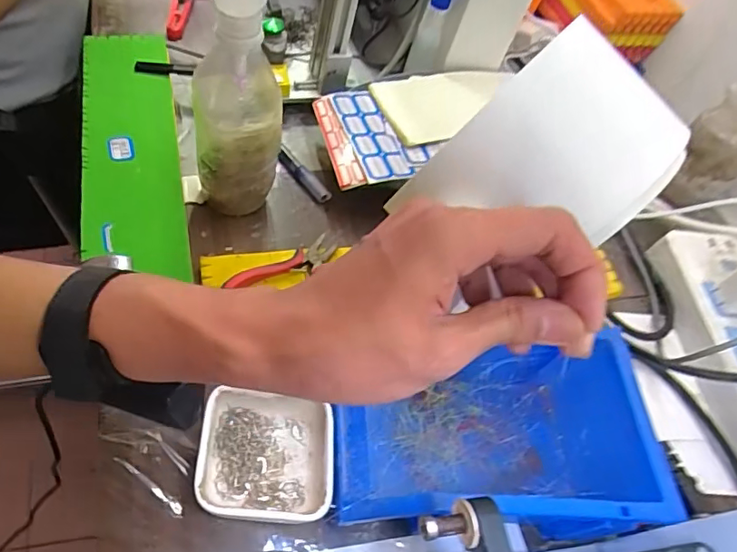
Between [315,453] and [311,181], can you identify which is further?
[311,181]

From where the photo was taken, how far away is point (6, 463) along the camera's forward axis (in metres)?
0.90

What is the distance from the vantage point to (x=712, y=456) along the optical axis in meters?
0.43

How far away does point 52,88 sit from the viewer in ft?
1.92

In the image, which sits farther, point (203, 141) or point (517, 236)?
point (203, 141)

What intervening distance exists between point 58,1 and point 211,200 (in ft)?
1.23

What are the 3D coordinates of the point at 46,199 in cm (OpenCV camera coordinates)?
(-38.5, -9.1, 59.4)

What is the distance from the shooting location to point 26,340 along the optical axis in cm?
22.5

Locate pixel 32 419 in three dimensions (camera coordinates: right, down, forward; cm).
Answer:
(-64.4, 27.4, 91.5)

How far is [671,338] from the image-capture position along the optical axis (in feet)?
1.54

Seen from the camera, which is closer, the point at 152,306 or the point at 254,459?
the point at 152,306

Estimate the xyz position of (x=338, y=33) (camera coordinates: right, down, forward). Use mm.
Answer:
(-32, -212, 496)

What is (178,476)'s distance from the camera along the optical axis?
320 mm

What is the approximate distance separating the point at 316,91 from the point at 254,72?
11.9cm

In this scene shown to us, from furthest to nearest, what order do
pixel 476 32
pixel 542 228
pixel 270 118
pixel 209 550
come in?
1. pixel 476 32
2. pixel 270 118
3. pixel 209 550
4. pixel 542 228

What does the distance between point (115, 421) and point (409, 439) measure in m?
0.20

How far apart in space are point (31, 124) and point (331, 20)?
0.33m

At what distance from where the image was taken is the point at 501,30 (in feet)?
1.81

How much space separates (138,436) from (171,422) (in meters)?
0.08

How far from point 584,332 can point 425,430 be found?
0.568 feet

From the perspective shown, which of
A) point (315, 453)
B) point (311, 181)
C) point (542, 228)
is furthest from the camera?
point (311, 181)

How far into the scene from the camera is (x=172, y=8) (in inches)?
24.90

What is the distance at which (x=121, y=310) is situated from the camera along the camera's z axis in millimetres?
209
